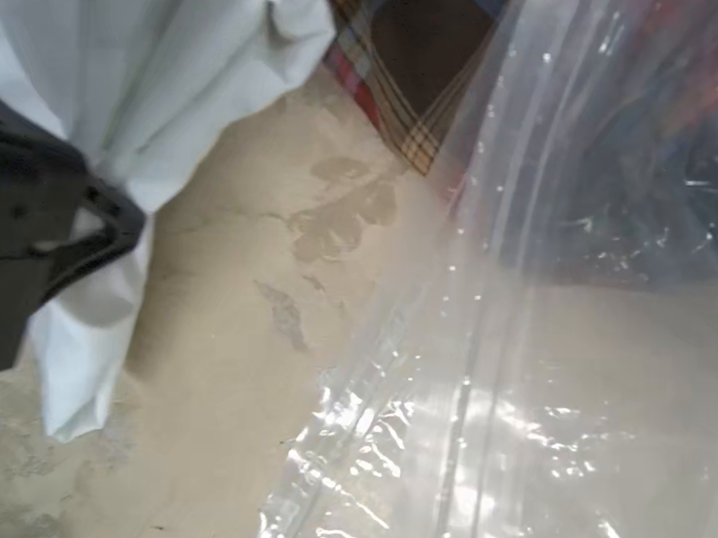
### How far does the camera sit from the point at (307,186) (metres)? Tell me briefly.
Measured from the camera, the point at (307,186) is 0.263 m away.

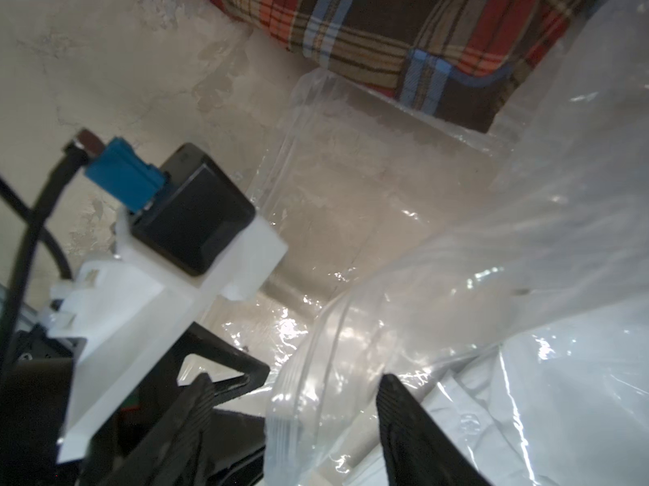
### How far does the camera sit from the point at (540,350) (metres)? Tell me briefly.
Measured from the camera, the point at (540,350) is 0.189 m away.

